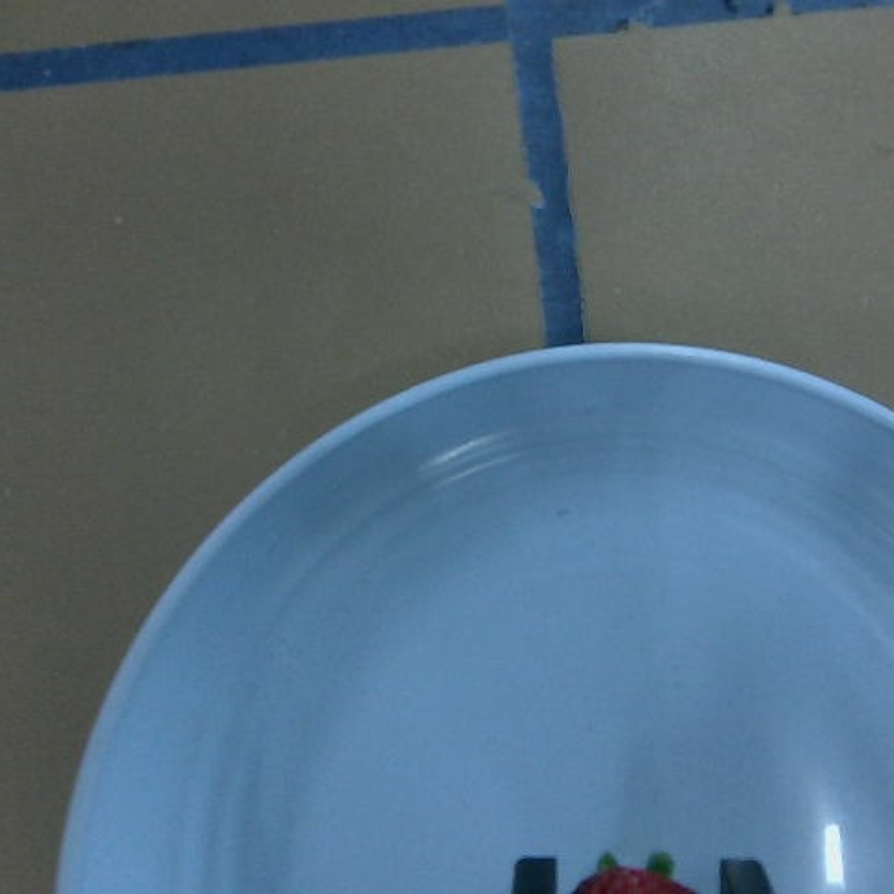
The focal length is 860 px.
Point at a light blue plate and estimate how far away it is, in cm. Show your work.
Position in the image: (628, 600)
Edges: (609, 345), (609, 848)
Apparent size = 848 - 345 = 503 px
True size ≈ 10.1 cm
Distance = focal length · true size / apparent size = 860 · 10.1 / 503 = 17.3 cm
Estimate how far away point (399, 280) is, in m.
0.19
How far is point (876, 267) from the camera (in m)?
0.20
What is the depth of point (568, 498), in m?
0.18
